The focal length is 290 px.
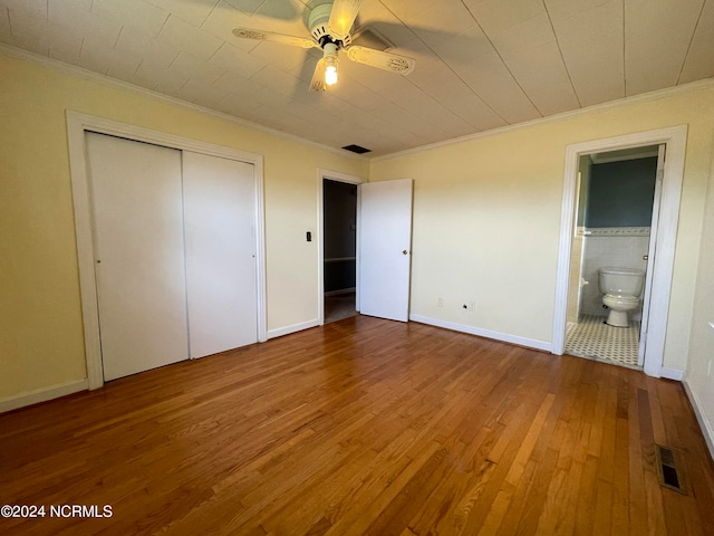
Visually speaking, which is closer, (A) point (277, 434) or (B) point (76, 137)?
(A) point (277, 434)

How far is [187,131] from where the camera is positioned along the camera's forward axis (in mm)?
2607

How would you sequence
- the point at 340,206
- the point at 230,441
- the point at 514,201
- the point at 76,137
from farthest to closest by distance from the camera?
the point at 340,206
the point at 514,201
the point at 76,137
the point at 230,441

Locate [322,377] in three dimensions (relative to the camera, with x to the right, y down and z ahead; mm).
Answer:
(-287, 927, 2438)

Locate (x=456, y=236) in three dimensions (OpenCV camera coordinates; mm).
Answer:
(1232, -392, 3566)

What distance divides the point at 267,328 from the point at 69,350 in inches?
63.1

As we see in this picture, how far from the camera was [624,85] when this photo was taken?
2195mm

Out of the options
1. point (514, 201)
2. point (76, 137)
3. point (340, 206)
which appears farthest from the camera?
point (340, 206)

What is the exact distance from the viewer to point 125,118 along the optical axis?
227 centimetres

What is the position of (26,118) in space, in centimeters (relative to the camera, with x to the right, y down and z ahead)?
(-217, -98, 190)

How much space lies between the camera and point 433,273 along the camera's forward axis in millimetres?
3809

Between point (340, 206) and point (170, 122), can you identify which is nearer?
point (170, 122)

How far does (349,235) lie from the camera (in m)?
6.44

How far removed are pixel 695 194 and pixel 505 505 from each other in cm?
272

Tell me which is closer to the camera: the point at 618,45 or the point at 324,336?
the point at 618,45

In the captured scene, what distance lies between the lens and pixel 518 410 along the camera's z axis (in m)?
1.99

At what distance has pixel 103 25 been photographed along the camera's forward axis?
5.26 feet

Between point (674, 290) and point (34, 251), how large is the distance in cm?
480

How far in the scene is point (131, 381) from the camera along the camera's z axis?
2.36m

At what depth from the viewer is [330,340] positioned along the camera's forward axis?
3.35 meters

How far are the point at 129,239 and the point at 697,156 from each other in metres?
4.53

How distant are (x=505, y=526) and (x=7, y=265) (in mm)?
3169

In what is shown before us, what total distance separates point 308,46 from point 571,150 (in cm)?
258
